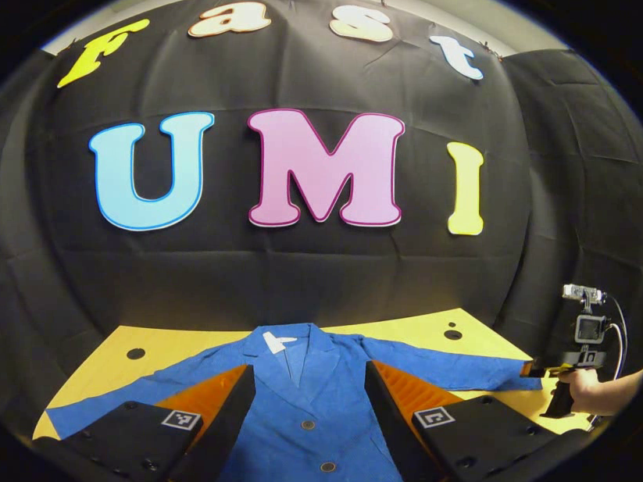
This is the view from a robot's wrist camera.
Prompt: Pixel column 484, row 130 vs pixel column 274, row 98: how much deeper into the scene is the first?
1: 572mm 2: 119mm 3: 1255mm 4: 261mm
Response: 2

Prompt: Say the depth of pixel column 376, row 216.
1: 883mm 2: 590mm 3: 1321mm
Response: 2

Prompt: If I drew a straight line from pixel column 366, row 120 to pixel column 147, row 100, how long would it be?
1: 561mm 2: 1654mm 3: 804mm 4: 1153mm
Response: 1

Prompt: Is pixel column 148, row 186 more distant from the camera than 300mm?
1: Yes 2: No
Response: 1

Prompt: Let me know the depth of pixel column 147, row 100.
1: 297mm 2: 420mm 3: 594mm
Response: 2

